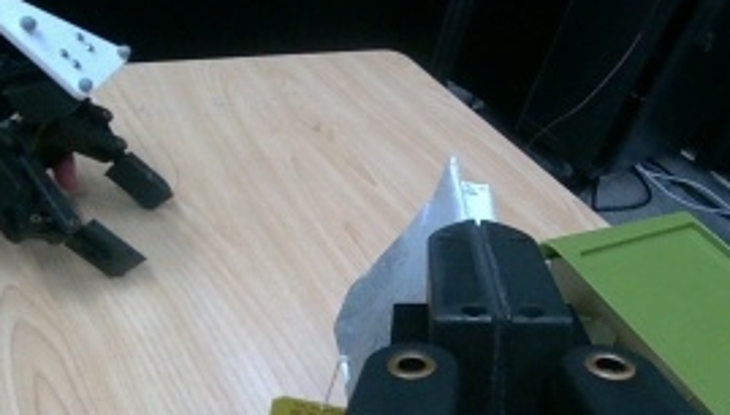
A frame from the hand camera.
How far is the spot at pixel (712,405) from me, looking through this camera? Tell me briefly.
The spot at pixel (712,405) appears at a camera distance of 22.2 centimetres.
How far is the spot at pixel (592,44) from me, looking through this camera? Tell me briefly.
The spot at pixel (592,44) appears at a camera distance of 154.1 centimetres.
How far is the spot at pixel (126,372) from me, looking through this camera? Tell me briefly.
The spot at pixel (126,372) appears at a camera distance of 32.6 centimetres.
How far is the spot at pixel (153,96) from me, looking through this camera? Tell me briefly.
The spot at pixel (153,96) appears at a camera distance of 55.3 centimetres.
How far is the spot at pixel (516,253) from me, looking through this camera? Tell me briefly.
The spot at pixel (516,253) appears at a camera distance of 10.1 centimetres.
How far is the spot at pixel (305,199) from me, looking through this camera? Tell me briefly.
The spot at pixel (305,199) appears at a camera distance of 48.2 centimetres.
